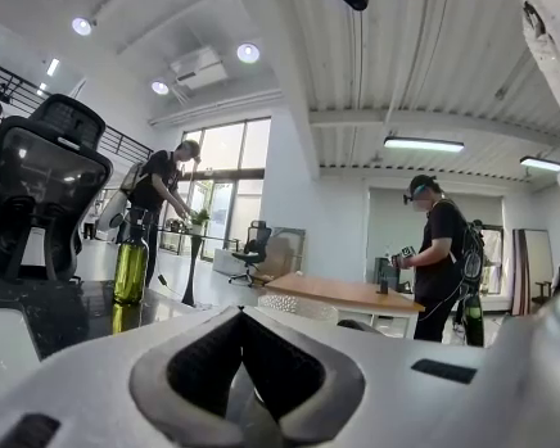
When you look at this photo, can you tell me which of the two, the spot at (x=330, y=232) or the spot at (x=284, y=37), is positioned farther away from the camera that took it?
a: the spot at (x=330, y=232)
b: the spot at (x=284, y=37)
a
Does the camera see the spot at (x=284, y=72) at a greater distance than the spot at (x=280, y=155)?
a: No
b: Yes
a
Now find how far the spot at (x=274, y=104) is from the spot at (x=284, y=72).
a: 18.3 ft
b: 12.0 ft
b
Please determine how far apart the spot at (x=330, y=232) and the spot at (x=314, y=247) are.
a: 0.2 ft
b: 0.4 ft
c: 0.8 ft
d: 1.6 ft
d
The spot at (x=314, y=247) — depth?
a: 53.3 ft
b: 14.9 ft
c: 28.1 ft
b
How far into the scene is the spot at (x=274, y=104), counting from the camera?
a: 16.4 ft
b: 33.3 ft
a
